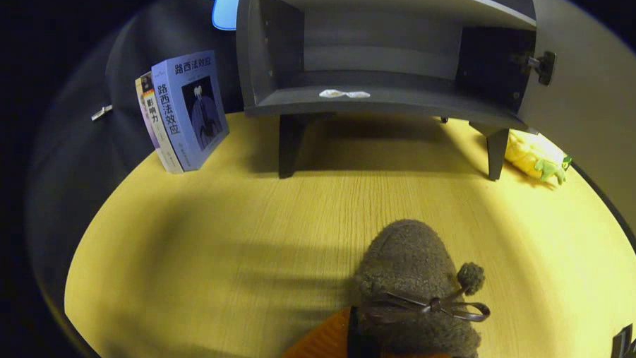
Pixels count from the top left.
For this image, determine the depth of the spot at column 308, row 99. Reply in plain English.
Answer: Along the camera's viewing axis, the spot at column 308, row 99 is 240 mm out.
How far from the camera would you say the spot at column 441, row 133 is? Reply in plain English.
Answer: The estimated depth of the spot at column 441, row 133 from the camera is 433 mm.
Of the spot at column 242, row 336 and the spot at column 450, row 95, which sits deeper in the scene? Reply in plain English.
Answer: Of the two, the spot at column 242, row 336 and the spot at column 450, row 95, the farther is the spot at column 450, row 95.
I'd like the distance from the camera to the spot at column 302, row 124. Reply in plain English.
Answer: The spot at column 302, row 124 appears at a camera distance of 299 mm.
Report the depth value at the spot at column 366, row 65. Reply in plain English.
Answer: The spot at column 366, row 65 has a depth from the camera of 451 mm.
From where this photo was taken, how far away is the spot at column 426, row 121? Reply in plain English.
Answer: Seen from the camera, the spot at column 426, row 121 lies at a depth of 481 mm.
